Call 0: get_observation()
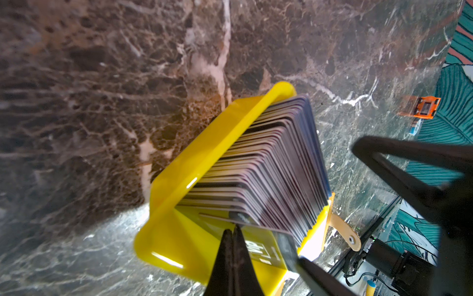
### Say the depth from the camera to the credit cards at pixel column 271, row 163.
76 millimetres

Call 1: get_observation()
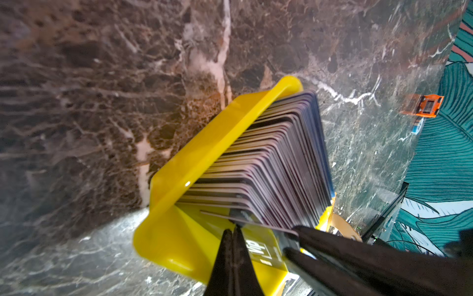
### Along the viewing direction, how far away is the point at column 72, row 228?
81 millimetres

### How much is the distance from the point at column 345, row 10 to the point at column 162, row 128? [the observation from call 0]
188 millimetres

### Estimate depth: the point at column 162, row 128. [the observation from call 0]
93 millimetres

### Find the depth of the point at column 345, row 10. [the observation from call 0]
152 millimetres

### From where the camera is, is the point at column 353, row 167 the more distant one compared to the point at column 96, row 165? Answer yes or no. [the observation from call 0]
yes

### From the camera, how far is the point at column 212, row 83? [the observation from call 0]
101 millimetres

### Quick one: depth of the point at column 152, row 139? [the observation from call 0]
91 millimetres

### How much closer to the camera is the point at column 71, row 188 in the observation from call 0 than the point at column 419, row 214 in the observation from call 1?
495 millimetres

